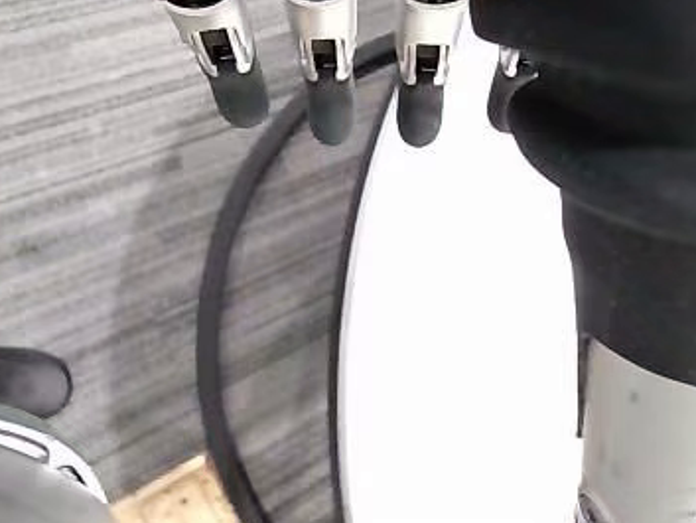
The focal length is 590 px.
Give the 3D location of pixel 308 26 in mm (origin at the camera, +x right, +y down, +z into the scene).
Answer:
(-10, -62, 162)

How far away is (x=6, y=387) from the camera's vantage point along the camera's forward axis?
0.535 metres

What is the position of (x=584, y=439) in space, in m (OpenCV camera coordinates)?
(0.034, 0.025, 0.082)

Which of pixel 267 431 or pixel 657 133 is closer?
pixel 657 133

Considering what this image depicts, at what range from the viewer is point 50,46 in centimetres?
56.8

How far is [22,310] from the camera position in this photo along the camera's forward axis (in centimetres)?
54.4

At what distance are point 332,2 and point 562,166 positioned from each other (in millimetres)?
111

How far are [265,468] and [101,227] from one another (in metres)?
0.284

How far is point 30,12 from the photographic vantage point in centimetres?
56.4

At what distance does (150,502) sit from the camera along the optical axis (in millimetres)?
567

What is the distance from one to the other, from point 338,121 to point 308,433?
486 mm

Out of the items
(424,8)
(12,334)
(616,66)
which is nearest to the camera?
(616,66)

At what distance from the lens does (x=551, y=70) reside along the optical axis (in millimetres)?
61

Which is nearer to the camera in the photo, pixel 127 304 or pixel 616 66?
pixel 616 66

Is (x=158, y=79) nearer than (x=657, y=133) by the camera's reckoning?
No

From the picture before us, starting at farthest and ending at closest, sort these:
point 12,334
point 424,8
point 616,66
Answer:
point 12,334, point 424,8, point 616,66

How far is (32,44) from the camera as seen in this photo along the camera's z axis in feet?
1.845

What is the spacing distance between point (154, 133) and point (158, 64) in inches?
2.66

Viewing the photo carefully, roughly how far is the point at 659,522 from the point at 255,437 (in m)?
0.564

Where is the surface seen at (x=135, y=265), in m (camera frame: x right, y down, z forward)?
(-0.200, 0.005, 0.578)

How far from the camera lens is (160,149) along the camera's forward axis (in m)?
0.593

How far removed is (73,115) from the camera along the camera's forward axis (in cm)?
56.9

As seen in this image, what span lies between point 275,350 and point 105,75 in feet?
1.004
